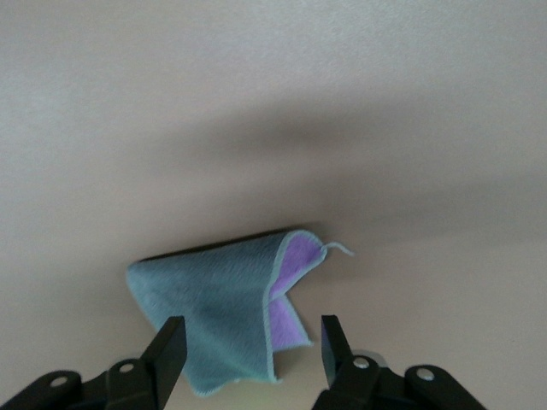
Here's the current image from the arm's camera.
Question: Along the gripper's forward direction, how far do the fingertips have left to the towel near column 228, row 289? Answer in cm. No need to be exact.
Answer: 9 centimetres

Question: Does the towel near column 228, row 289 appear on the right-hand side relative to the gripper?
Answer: no

